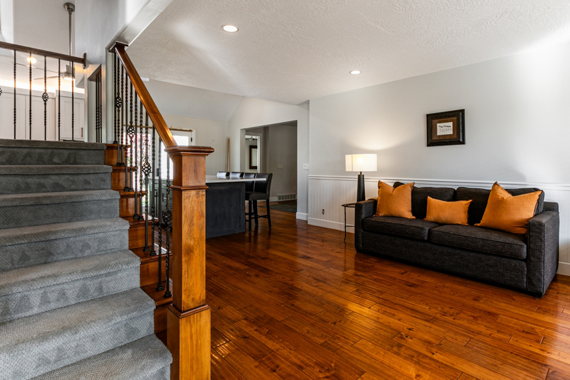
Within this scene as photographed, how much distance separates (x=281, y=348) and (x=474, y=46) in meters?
3.32

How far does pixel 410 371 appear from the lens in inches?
62.8

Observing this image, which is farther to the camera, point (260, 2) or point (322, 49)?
point (322, 49)

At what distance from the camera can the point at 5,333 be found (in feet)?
4.51

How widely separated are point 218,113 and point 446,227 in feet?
22.7

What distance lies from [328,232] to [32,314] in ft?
13.0

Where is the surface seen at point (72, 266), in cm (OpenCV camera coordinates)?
(-115, 41, 172)

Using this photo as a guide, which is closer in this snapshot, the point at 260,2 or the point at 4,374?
the point at 4,374

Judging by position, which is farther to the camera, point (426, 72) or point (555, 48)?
point (426, 72)

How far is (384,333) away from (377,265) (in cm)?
140

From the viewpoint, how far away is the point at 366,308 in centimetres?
230

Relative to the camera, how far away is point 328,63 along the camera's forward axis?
11.5ft

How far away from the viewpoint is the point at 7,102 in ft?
19.6

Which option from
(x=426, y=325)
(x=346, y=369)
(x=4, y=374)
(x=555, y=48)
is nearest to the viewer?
(x=4, y=374)

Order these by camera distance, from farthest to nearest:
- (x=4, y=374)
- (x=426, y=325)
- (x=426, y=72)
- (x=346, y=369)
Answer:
(x=426, y=72) > (x=426, y=325) > (x=346, y=369) > (x=4, y=374)

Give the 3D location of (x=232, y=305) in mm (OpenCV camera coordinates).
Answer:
(-400, 905, 2407)

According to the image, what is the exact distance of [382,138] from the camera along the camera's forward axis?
439cm

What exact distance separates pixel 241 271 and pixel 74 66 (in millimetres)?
3717

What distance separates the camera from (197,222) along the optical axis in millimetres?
1479

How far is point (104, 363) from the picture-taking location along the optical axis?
1429 mm

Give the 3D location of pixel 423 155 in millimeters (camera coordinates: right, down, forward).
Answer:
(1901, -471, 3934)

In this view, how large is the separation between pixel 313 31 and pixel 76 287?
2647mm

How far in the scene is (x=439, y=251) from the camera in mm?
2981
